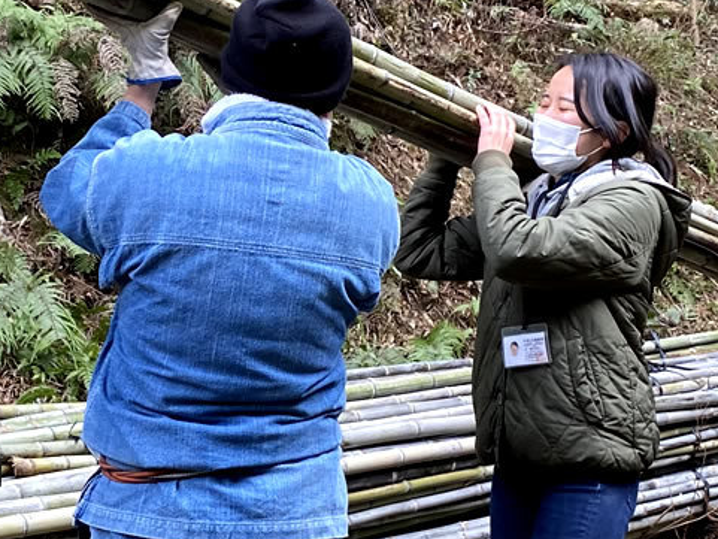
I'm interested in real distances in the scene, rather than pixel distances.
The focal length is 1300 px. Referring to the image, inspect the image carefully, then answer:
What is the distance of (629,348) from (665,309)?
15.7ft

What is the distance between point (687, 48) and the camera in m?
10.6

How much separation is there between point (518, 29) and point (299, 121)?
7371 millimetres

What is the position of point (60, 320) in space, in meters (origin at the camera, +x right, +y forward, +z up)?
(-1.23, 5.45, -0.21)

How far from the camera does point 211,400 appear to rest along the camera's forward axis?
2086 mm

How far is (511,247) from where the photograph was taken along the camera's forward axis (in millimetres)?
2585

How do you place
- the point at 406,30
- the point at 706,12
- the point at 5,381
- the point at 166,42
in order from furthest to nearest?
the point at 706,12, the point at 406,30, the point at 5,381, the point at 166,42

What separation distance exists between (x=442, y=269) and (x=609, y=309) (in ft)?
1.54

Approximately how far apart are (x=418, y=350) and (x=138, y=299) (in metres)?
3.94

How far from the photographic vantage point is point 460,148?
9.96ft

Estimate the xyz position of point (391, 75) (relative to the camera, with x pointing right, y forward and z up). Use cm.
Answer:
(7, 281, 42)

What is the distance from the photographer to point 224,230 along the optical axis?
2068 millimetres

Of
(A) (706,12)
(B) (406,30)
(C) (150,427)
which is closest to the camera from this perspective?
(C) (150,427)

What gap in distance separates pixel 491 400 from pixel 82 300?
3428 millimetres

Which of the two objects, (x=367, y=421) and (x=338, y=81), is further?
(x=367, y=421)

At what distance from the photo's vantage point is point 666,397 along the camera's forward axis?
535 centimetres

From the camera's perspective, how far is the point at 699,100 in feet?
32.3

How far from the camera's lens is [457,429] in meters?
4.44

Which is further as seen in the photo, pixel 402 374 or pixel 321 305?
pixel 402 374

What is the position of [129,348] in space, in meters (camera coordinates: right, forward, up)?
(-0.37, 2.13, -0.13)

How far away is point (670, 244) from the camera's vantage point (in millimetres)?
2870

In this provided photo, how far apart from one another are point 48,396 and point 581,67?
3061 mm

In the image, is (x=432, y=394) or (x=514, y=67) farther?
(x=514, y=67)
